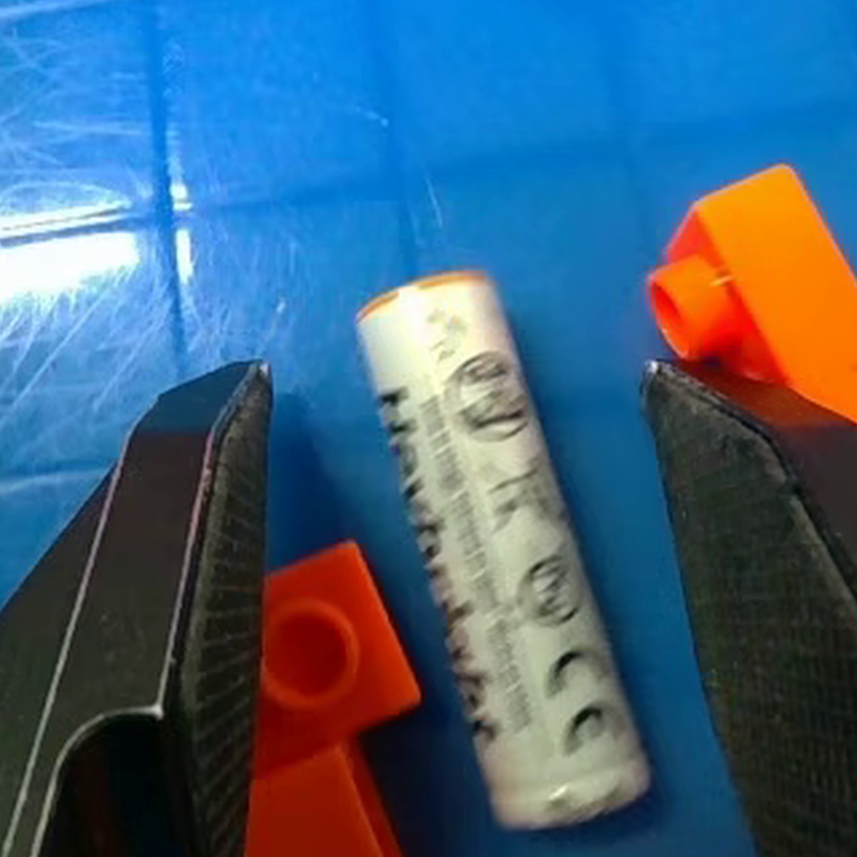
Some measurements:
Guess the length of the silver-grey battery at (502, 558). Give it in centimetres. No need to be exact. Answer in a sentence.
It's about 5 cm long.
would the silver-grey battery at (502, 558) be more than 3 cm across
no
